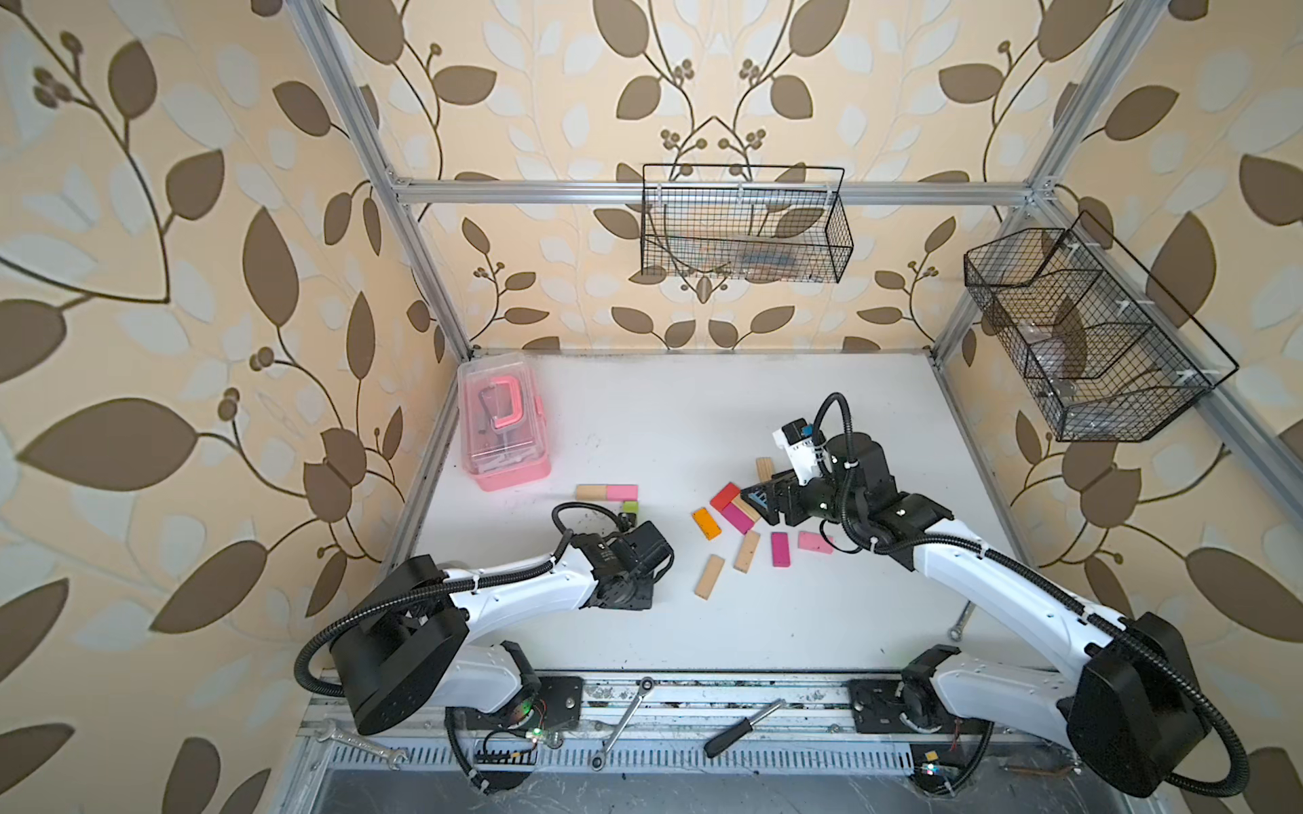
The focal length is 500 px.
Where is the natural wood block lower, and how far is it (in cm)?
(713, 566), 89.0 cm
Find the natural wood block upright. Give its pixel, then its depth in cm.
(749, 543), 91.7 cm
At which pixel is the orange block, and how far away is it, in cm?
(710, 530), 93.2 cm
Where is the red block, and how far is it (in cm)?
(720, 500), 96.8 cm
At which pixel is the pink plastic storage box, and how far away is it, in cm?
(503, 415), 96.0 cm
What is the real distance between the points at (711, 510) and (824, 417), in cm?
36.2
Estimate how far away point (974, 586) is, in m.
0.517
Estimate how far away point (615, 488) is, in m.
0.985
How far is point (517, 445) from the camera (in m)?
0.923
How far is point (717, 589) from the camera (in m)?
0.867
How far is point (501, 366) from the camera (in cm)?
107.7
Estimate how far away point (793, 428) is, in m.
0.723
